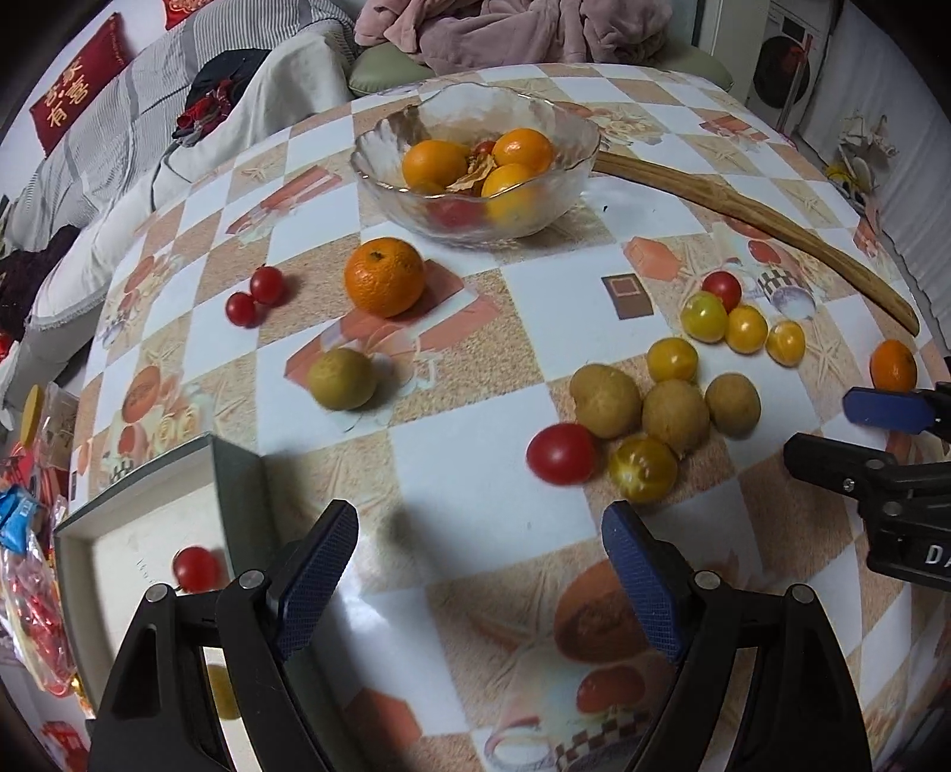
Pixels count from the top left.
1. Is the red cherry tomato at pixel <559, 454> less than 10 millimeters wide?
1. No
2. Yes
1.
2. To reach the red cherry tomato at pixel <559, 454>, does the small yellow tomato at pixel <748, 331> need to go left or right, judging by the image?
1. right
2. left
2.
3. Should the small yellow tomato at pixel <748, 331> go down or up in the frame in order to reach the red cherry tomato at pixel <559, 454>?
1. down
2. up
1.
